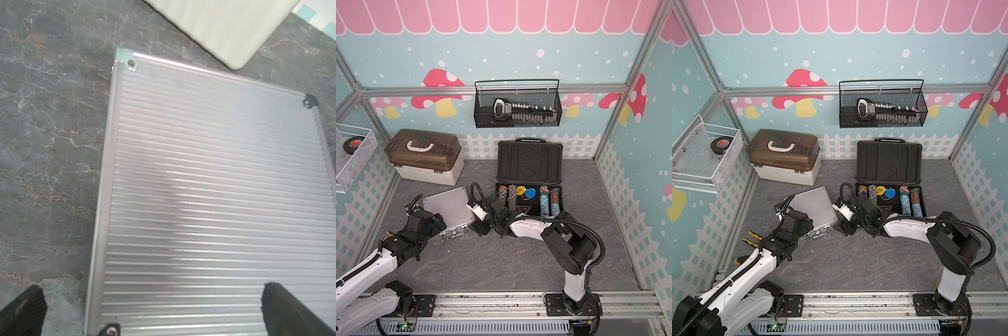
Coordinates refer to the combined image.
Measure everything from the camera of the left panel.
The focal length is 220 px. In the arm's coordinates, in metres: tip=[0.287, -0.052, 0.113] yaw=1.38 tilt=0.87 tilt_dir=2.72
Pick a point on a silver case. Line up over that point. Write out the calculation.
Silver case: at (210, 203)
Going straight down, the gripper lands at: (135, 289)
Offset right in the image ≈ 0.053 m
Offset up in the image ≈ 0.051 m
Image right, in the arm's axes = (cos(yaw), sin(yaw)) = (cos(1.38), sin(1.38)) = (0.190, 0.982)
Image up, in the arm's axes = (-sin(yaw), cos(yaw)) = (-0.982, 0.190)
Move = offset right × image right + offset up × image up = 0.053 × (0.190, 0.982) + 0.051 × (-0.982, 0.190) = (-0.040, 0.062) m
Target = tip + move = (0.287, -0.052) + (-0.040, 0.062) = (0.247, 0.010) m
Length of the move = √((-0.040)² + 0.062²) = 0.074 m
Lined up already (within 0.02 m)? 0.074 ≥ 0.02, so no
